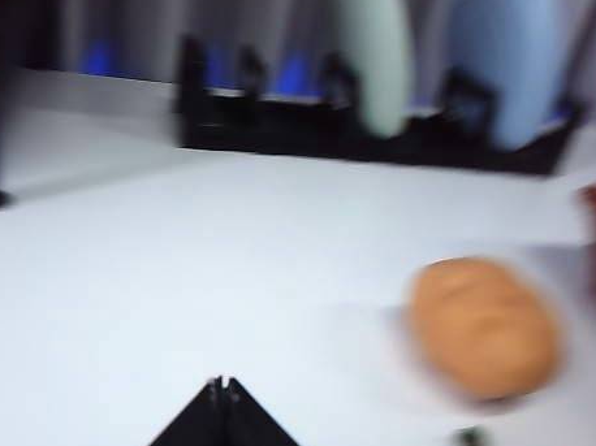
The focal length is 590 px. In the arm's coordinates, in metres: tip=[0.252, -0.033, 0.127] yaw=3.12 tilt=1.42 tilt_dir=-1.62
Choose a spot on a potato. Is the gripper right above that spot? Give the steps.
Potato: at (483, 327)
Where the gripper would land: below the picture
Gap right in the picture ≈ 0.132 m
Gap up in the picture ≈ 0.128 m
Picture right, in the arm's axes = (cos(yaw), sin(yaw)) = (cos(3.12), sin(3.12)) = (-1.000, 0.022)
Picture up, in the arm's axes = (-sin(yaw), cos(yaw)) = (-0.022, -1.000)
Move = gap right × picture right + gap up × picture up = 0.132 × (-1.000, 0.022) + 0.128 × (-0.022, -1.000) = (-0.135, -0.125) m
New position = tip + move = (0.252, -0.033) + (-0.135, -0.125) = (0.117, -0.158) m
Distance to move = √((-0.135)² + (-0.125)²) = 0.184 m
Lined up (within 0.02 m)? 0.184 ≥ 0.02, so no
